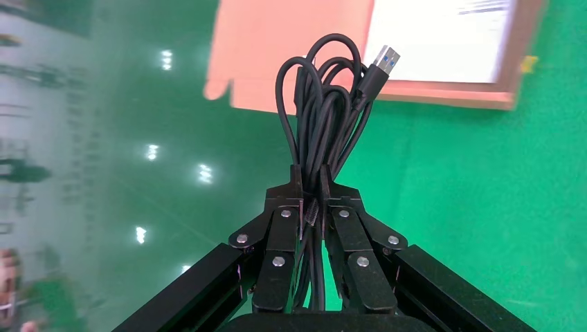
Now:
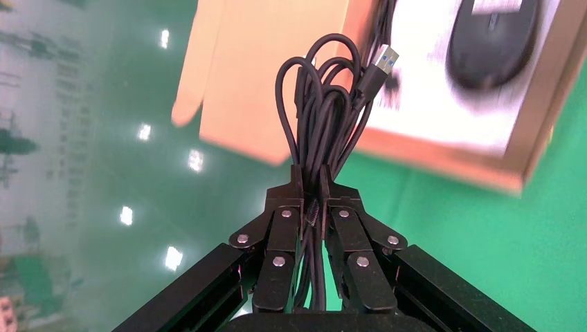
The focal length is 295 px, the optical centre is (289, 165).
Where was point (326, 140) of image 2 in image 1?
on the gripper
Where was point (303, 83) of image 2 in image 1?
on the gripper
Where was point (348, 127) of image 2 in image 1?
on the gripper
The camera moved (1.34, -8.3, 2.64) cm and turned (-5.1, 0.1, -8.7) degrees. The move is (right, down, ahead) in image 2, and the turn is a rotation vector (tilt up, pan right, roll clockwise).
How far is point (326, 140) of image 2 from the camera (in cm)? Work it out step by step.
In image 1: it moves with the camera, so can't triangulate
Depth by eye: about 15.3 cm
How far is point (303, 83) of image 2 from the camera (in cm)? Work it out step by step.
In image 1: it moves with the camera, so can't triangulate
Depth by eye: about 16.2 cm
